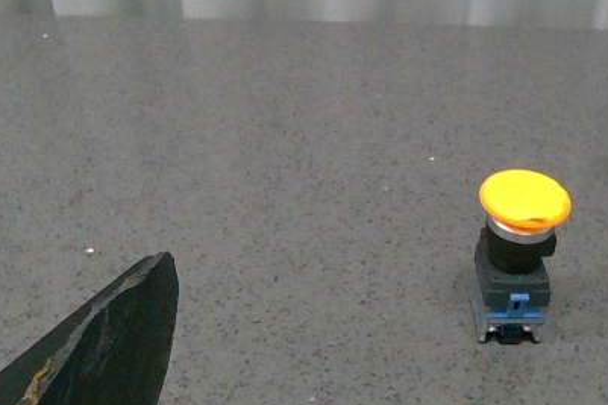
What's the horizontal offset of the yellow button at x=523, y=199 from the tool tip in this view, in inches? 2.4 to the right
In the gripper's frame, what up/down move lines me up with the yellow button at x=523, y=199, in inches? 3.3 down
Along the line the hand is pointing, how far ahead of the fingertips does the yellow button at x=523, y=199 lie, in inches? 5.3
